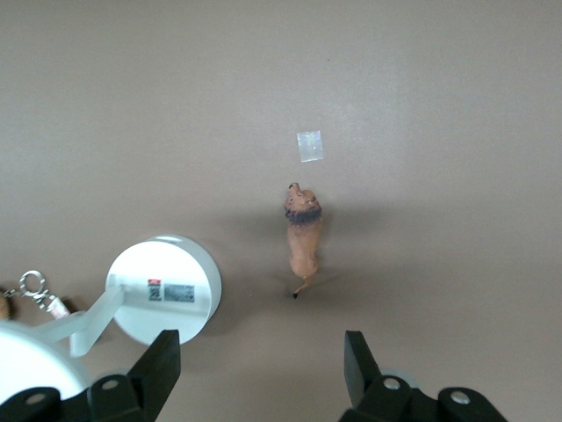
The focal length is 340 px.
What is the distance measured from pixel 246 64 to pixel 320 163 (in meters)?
0.13

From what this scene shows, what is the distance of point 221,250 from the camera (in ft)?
1.24

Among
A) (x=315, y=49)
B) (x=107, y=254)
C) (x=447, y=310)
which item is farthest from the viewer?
(x=107, y=254)

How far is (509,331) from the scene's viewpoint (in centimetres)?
35.8

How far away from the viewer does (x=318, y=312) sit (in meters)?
0.38

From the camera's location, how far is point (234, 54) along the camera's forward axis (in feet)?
1.14

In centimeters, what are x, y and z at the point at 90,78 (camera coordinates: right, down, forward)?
(-21.0, -14.8, 36.6)

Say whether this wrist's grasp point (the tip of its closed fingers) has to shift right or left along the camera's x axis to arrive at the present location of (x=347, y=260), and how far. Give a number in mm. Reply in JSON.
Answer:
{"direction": "right", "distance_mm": 78}

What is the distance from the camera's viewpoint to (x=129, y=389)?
0.348ft

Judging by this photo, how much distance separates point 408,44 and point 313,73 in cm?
9.5

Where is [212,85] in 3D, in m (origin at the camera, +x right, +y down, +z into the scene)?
(-0.074, -0.134, 0.353)

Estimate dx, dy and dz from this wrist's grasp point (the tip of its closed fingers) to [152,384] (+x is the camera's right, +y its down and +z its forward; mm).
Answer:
(-38, 0, -41)

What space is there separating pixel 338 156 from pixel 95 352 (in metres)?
0.38

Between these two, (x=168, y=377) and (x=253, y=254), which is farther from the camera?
(x=253, y=254)

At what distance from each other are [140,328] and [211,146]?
8.43 inches

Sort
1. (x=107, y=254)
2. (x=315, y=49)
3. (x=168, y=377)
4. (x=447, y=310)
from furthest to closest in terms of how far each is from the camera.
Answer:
(x=107, y=254), (x=447, y=310), (x=315, y=49), (x=168, y=377)

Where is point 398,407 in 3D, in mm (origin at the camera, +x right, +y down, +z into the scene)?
(33, 55, 97)

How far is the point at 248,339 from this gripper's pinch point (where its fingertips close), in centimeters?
24.3

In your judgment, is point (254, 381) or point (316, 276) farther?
point (254, 381)

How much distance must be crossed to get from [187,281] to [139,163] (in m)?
0.14

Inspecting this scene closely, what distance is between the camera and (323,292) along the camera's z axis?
14.71 inches

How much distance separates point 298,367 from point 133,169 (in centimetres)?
29.1

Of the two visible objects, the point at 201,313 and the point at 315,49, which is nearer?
the point at 315,49

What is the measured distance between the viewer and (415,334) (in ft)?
1.21

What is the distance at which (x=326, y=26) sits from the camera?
0.33 meters

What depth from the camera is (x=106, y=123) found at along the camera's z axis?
0.37 metres

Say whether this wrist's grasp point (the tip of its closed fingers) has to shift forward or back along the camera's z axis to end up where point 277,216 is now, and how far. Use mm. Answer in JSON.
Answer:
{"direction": "forward", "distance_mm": 202}
